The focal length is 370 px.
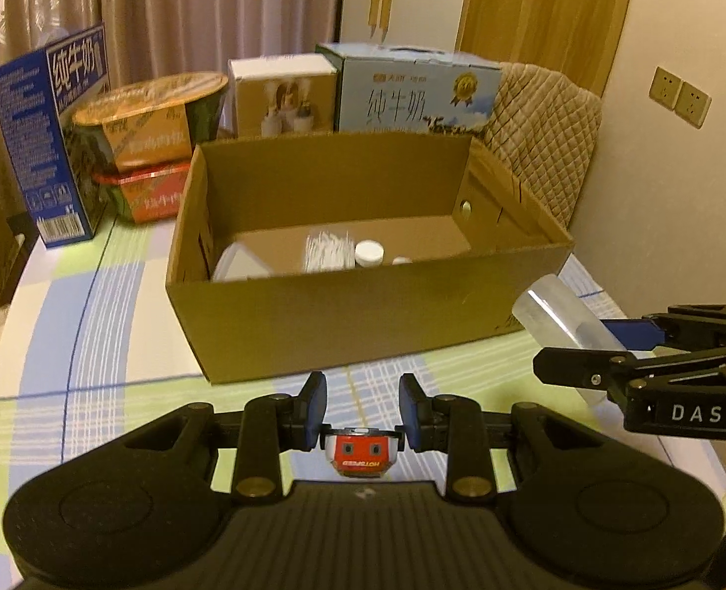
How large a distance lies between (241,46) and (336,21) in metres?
0.36

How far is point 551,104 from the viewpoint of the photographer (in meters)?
0.66

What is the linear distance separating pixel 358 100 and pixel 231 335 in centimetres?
35.2

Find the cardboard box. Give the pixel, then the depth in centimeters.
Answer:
[368, 294], 26.2 centimeters

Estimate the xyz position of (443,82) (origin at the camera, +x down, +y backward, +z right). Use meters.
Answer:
(-0.308, -0.462, 0.117)

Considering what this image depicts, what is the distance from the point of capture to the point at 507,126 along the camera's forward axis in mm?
666

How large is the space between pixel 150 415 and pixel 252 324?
0.14 metres

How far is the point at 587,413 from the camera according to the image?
0.32 m

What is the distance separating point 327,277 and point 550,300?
0.14m

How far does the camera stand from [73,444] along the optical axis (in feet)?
0.78

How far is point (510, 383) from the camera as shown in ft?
1.11

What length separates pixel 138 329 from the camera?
1.092 ft

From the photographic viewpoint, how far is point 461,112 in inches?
20.21

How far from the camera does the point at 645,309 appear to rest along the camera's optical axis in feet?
2.54

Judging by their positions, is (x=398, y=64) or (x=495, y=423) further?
(x=398, y=64)

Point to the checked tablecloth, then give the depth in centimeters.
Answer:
(101, 314), 33.6 centimeters

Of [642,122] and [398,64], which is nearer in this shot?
[398,64]

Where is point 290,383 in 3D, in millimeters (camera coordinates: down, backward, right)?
(80, -321, -65)

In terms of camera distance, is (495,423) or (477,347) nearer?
(495,423)
